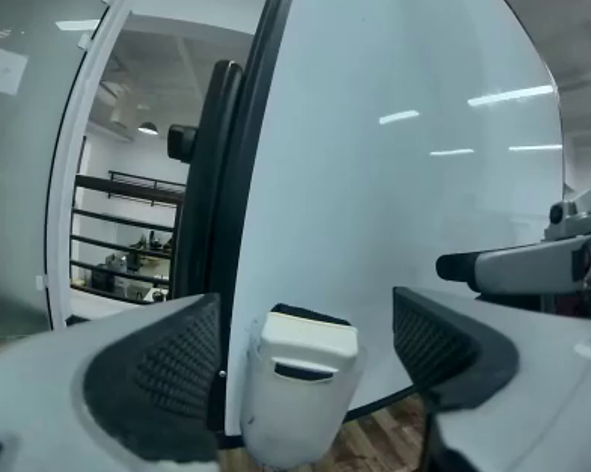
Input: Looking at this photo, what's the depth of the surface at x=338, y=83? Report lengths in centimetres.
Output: 15.6
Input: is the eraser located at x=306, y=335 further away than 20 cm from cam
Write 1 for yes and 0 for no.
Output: 0
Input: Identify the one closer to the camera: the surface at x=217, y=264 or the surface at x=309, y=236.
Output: surface at x=217, y=264
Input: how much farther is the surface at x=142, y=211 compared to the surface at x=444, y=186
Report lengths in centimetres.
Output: 334.0
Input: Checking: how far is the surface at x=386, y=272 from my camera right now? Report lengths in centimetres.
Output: 21.4
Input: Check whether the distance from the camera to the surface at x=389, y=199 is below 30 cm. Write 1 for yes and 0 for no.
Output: 1
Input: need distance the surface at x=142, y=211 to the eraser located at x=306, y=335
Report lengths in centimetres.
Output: 437.9
